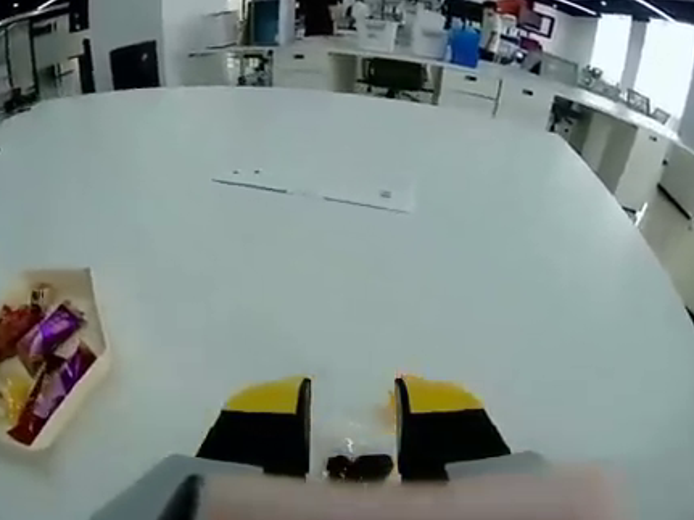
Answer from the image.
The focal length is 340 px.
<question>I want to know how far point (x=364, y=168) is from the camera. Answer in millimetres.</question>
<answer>532 millimetres, roughly.</answer>
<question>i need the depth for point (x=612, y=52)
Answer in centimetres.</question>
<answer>Looks like 400.9 centimetres.</answer>
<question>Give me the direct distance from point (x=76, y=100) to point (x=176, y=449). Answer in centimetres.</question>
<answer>156.7 centimetres</answer>
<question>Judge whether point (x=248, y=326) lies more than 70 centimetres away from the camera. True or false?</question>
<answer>false</answer>
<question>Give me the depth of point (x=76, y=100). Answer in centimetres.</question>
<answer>About 101.2 centimetres from the camera.</answer>
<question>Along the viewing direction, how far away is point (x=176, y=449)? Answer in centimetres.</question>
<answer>Point (x=176, y=449) sits about 19.2 centimetres away.</answer>
